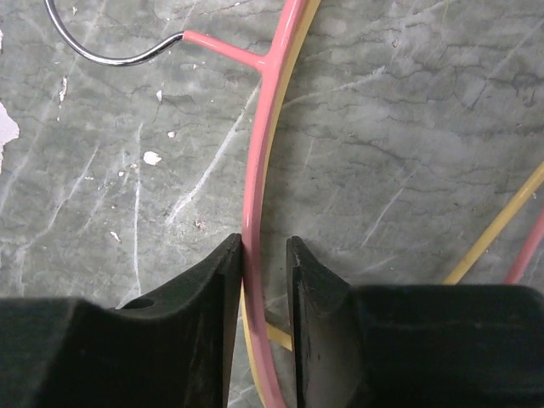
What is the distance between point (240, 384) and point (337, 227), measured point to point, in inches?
4.1
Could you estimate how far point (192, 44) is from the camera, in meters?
0.143
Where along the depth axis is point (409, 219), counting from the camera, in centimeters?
14.6
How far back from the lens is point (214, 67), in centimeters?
14.4
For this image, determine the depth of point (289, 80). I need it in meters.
0.139
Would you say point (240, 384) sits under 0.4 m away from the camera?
yes
